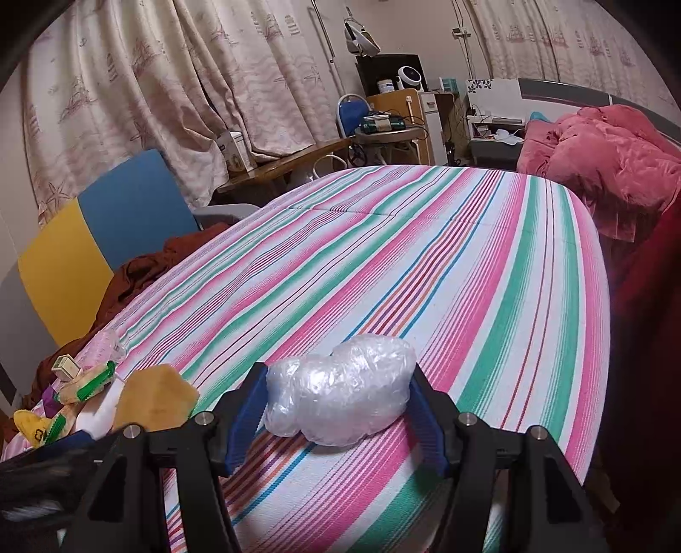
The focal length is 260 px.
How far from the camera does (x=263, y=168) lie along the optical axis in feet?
3.061

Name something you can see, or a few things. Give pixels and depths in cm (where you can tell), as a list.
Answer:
- pink duvet (596, 158)
- sponge (153, 404): 11.6 cm

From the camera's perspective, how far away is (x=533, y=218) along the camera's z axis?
0.199 m

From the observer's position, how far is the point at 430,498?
7.5 centimetres

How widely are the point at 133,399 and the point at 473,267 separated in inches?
10.00

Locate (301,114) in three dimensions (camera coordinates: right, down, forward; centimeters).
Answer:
(-17.9, -98.2, 115.4)

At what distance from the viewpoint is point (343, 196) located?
1.309 feet

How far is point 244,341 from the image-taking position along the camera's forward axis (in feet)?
0.627

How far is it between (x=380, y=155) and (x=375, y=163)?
67 mm

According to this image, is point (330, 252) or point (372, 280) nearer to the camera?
point (372, 280)

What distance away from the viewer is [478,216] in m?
0.232

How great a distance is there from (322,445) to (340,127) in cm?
175.9

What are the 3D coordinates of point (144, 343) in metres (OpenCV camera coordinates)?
(-0.219, 0.054, 0.239)

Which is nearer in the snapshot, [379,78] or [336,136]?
[336,136]

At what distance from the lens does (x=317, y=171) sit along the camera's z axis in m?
0.981

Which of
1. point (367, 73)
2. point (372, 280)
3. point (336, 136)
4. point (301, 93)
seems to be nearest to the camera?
point (372, 280)

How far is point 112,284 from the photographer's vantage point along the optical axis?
0.447m

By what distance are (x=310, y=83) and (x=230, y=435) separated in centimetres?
165.6
